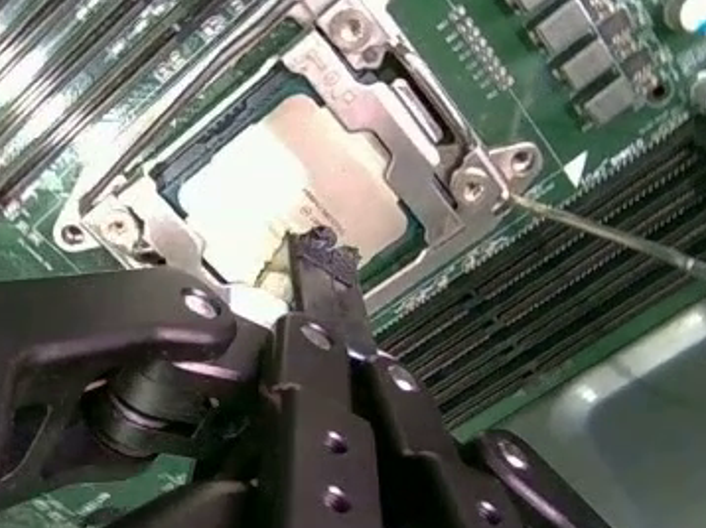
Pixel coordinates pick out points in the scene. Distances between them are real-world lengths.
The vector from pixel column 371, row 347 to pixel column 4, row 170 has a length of 0.10 m.
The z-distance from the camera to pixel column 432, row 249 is 0.19 m.
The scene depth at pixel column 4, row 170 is 0.17 m.
